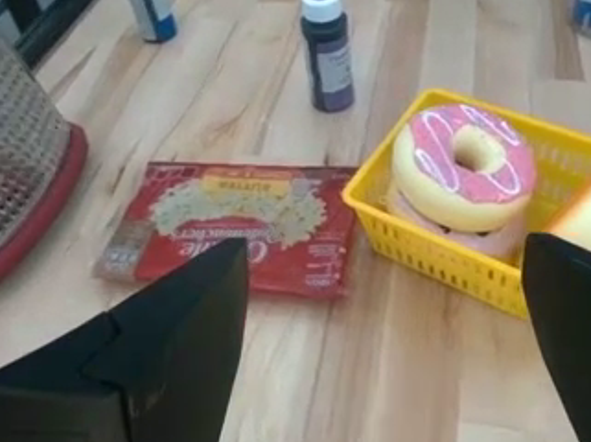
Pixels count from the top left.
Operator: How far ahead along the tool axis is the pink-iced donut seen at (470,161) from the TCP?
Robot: 9.2 in
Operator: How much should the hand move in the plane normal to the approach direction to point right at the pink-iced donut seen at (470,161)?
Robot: right by 2.6 in and down by 2.6 in
